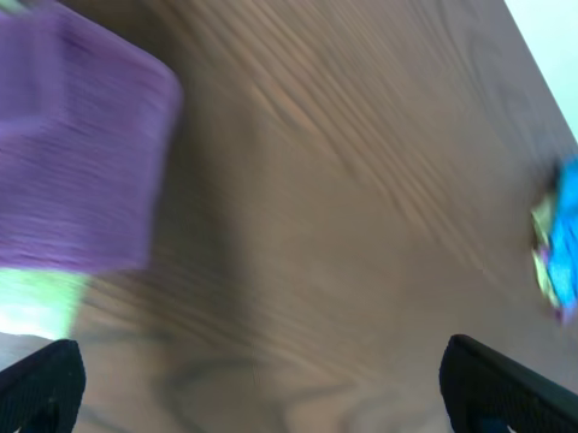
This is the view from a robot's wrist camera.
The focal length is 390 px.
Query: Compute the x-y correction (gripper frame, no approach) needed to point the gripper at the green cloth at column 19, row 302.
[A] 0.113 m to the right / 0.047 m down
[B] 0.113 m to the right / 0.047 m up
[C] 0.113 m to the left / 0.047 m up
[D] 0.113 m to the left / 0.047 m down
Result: D
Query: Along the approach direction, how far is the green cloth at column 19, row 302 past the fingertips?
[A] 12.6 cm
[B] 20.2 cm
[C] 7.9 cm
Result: C
